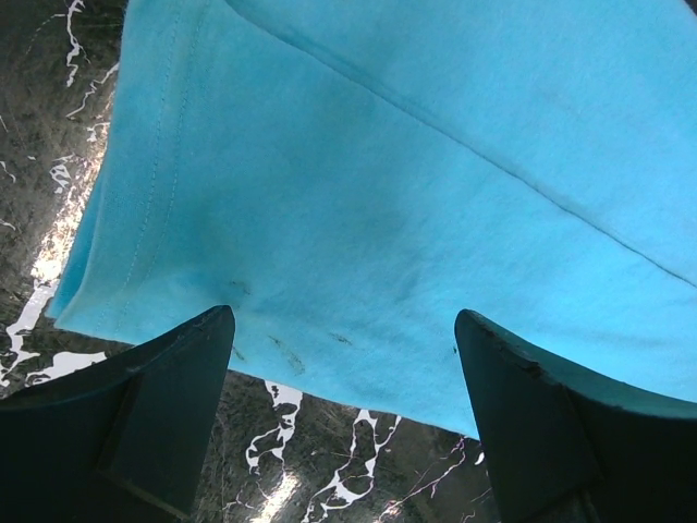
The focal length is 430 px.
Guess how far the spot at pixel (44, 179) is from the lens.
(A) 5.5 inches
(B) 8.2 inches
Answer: A
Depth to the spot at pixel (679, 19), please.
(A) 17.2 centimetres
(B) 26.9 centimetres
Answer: A
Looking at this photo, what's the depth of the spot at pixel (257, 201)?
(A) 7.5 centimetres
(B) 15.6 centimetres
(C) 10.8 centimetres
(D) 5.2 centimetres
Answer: B
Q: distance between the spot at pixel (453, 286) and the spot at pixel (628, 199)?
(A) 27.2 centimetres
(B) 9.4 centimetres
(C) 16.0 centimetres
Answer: B
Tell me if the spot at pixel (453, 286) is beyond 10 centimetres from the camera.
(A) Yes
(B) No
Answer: A
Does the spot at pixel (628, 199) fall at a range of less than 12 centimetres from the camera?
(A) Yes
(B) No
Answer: B
